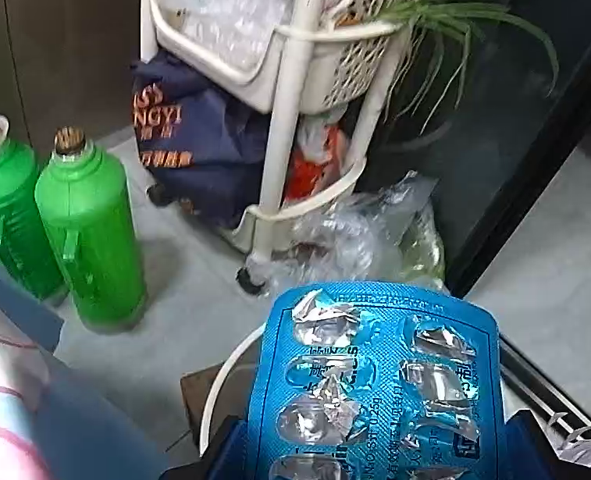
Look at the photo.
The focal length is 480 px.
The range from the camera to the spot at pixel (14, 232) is 623 millimetres.
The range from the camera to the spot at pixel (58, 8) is 713 millimetres.
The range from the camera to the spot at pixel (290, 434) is 107 millimetres.
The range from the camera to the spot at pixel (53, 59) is 779 millimetres.
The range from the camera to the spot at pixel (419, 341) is 119 millimetres.
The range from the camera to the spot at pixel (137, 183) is 1002 millimetres.
